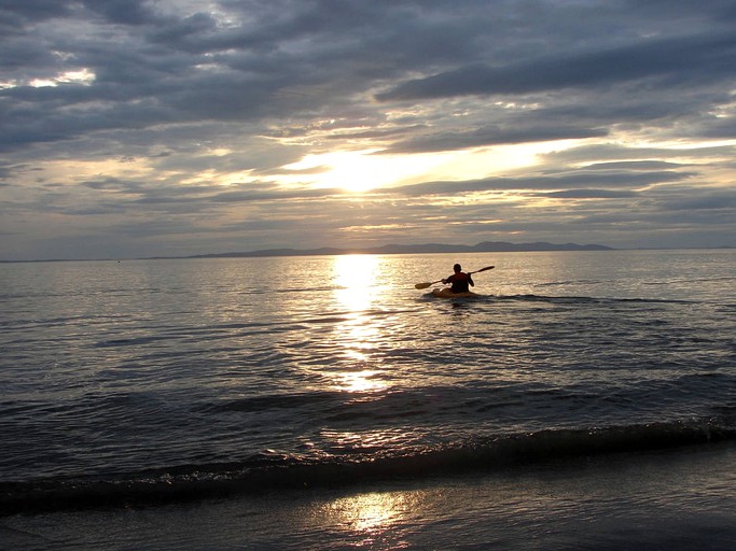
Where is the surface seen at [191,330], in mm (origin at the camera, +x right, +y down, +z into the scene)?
(-6901, 2172, 24105)

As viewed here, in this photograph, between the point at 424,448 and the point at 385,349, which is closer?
the point at 424,448

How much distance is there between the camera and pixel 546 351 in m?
16.6

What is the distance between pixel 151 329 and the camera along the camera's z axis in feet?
81.2

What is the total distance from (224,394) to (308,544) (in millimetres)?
7068

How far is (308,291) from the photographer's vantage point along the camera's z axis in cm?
5088

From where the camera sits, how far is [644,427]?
8.95m

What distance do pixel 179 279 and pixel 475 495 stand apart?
76381mm

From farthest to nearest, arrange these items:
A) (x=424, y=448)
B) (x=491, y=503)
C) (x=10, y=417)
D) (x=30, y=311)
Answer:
(x=30, y=311) → (x=10, y=417) → (x=424, y=448) → (x=491, y=503)

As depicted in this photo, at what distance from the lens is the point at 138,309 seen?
3483cm

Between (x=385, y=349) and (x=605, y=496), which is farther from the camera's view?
(x=385, y=349)

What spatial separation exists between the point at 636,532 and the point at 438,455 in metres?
2.79

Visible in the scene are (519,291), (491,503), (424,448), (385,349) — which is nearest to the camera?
(491,503)

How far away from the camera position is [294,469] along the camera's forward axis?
7.56 metres

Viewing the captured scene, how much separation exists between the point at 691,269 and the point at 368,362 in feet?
230

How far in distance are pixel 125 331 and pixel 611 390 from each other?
18.7m

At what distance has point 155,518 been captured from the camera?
6.32 meters

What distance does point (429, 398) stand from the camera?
37.0 feet

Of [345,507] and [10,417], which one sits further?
[10,417]

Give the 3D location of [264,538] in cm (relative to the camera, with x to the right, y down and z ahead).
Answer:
(-95, 241, 565)

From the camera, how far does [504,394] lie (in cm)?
1146

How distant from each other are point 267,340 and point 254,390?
8.20m

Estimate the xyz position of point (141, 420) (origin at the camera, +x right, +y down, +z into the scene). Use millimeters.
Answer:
(-3797, 2434, 10358)
